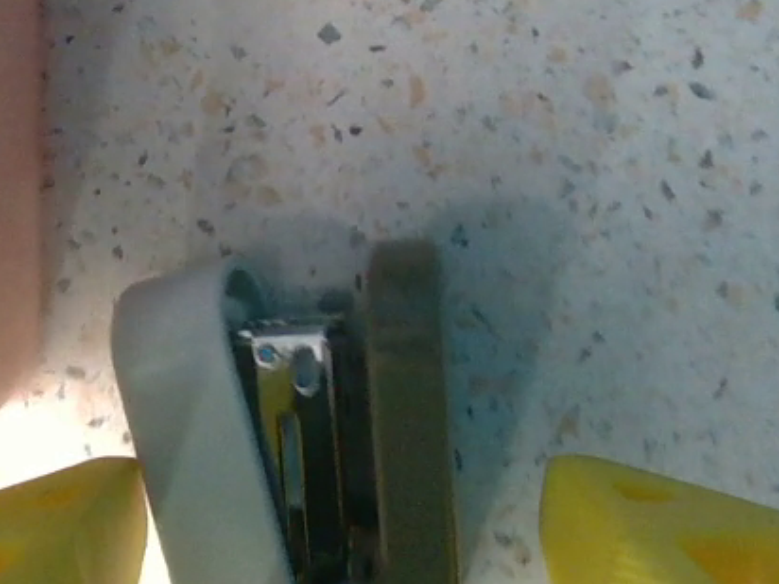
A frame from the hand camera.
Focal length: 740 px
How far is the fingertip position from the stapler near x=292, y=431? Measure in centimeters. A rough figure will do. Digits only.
1

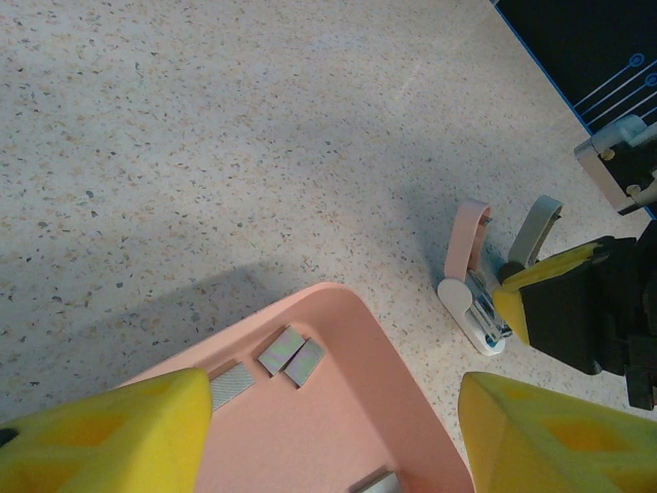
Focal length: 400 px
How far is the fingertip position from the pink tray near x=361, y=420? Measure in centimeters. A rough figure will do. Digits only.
14

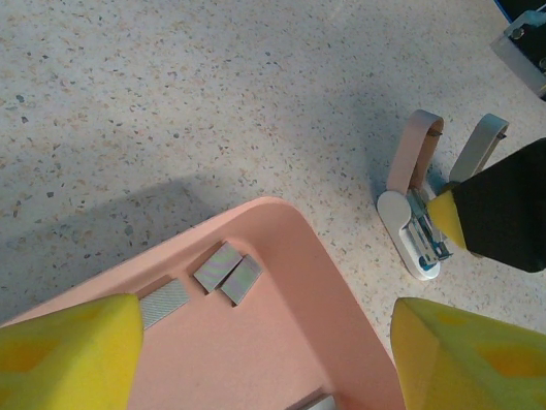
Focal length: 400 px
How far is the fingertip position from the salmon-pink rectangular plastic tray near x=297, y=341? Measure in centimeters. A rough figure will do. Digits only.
13

